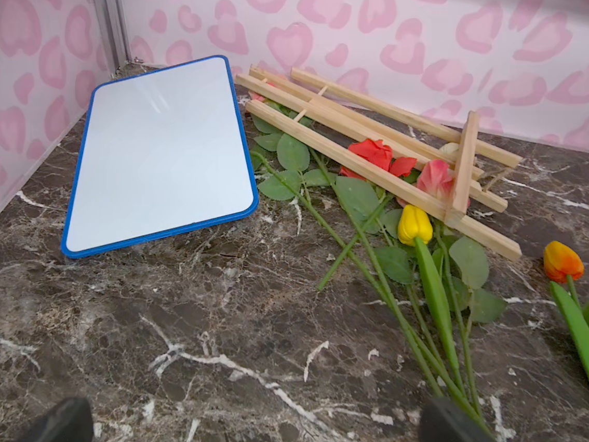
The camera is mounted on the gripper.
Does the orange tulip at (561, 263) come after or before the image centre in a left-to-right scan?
after
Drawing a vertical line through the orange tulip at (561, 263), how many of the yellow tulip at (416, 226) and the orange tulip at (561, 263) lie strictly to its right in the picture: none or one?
none
